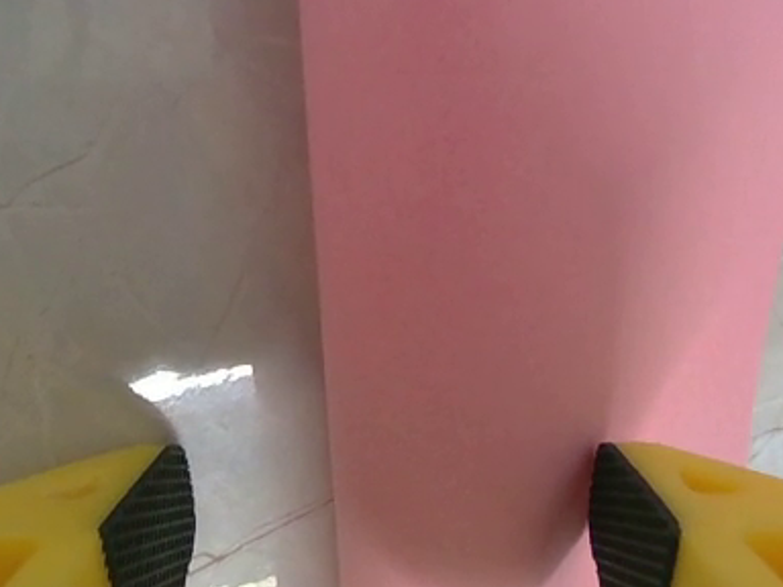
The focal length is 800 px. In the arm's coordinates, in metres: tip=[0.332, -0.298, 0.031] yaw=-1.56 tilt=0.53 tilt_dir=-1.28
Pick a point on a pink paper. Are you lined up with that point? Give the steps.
Pink paper: at (557, 96)
Spot straight below the gripper: (351, 439)
Error right in the picture ≈ 0.025 m
Error up in the picture ≈ 0.042 m
Picture right, in the arm's axes = (cos(yaw), sin(yaw)) = (cos(-1.56), sin(-1.56)) = (0.011, -1.000)
Picture up, in the arm's axes = (-sin(yaw), cos(yaw)) = (1.000, 0.011)
Move = error right × picture right + error up × picture up = 0.025 × (0.011, -1.000) + 0.042 × (1.000, 0.011) = (0.042, -0.025) m
Target = tip + move = (0.332, -0.298) + (0.042, -0.025) = (0.374, -0.323) m
Length of the move = √(0.042² + (-0.025)²) = 0.049 m
Lined up (within 0.02 m)? 0.049 ≥ 0.02, so no
